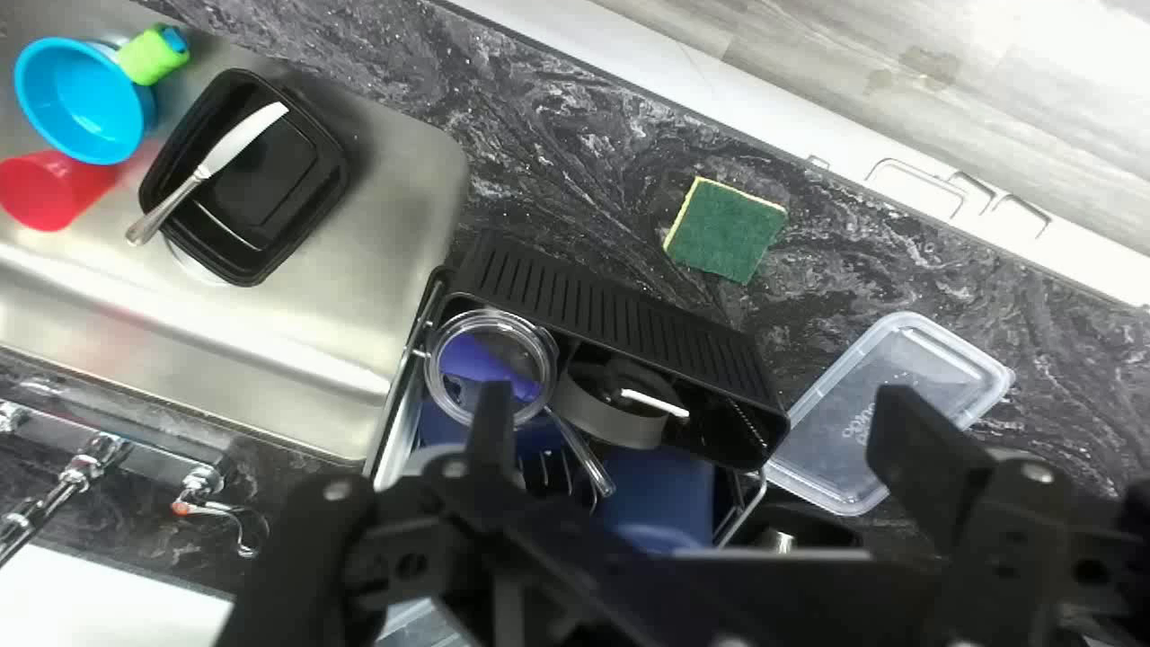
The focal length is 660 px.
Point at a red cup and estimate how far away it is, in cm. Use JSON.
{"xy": [54, 185], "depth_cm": 66.4}
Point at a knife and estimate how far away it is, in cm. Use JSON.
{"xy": [257, 122], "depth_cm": 67.5}
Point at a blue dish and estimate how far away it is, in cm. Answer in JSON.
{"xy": [90, 109], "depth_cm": 67.0}
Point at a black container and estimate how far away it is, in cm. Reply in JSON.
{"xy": [245, 218], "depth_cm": 73.5}
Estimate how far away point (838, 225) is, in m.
0.565
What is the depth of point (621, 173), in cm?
54.8
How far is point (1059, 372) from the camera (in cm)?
63.2
